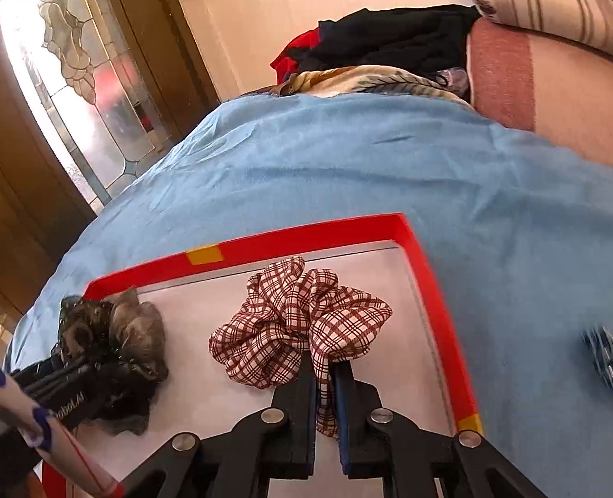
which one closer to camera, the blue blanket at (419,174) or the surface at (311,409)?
The surface at (311,409).
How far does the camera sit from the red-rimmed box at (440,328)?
12.6 centimeters.
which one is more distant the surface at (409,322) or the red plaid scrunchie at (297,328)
The surface at (409,322).
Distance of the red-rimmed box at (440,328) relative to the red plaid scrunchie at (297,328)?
7.1 centimeters.
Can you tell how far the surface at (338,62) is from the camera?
50.1 centimeters.
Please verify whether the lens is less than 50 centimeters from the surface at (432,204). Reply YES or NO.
YES.
